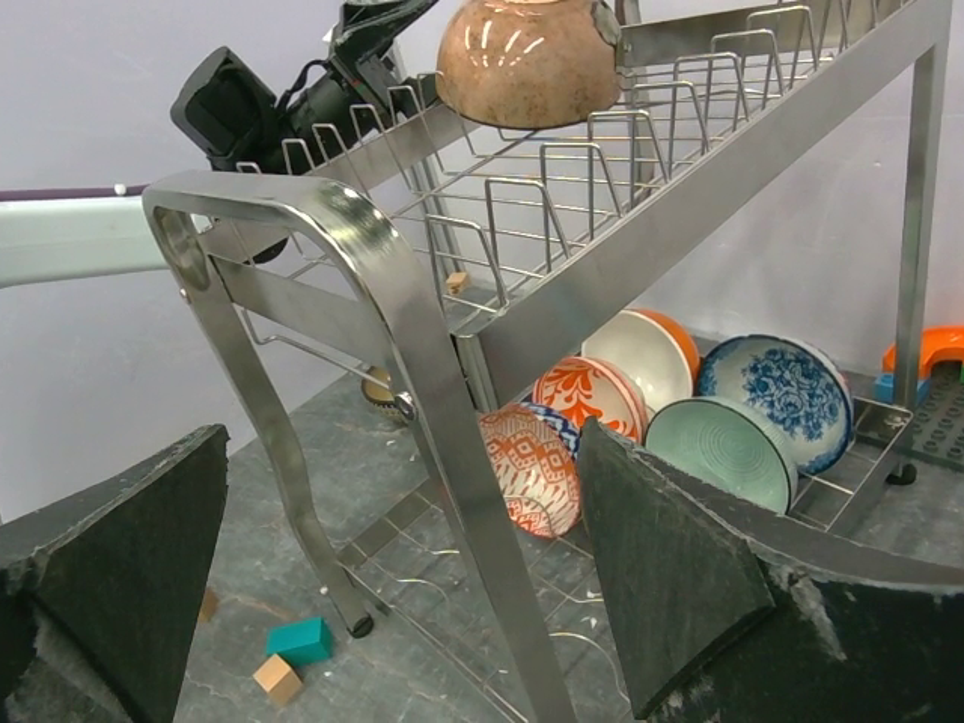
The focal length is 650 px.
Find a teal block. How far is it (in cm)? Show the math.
Location: (297, 640)
Edges: (265, 653), (331, 635)
Span in the image = sqrt((331 - 265)^2 + (653 - 635)^2) = 68 px
Physical span: about 5.6 cm
Depth = focal length * physical span / span in the image = 650 * 5.6 / 68 = 53.5 cm
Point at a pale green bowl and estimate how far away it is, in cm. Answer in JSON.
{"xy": [714, 437], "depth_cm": 47.0}
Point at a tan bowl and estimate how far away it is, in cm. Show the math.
Location: (529, 79)
Edges: (437, 64), (615, 64)
Span in the image = 615 - 437 = 178 px
Physical span: about 11.2 cm
Depth = focal length * physical span / span in the image = 650 * 11.2 / 178 = 40.9 cm
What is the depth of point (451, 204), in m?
1.018
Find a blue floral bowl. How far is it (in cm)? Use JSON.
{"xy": [768, 372], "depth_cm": 53.3}
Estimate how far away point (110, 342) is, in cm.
79.9
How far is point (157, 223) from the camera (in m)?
0.319
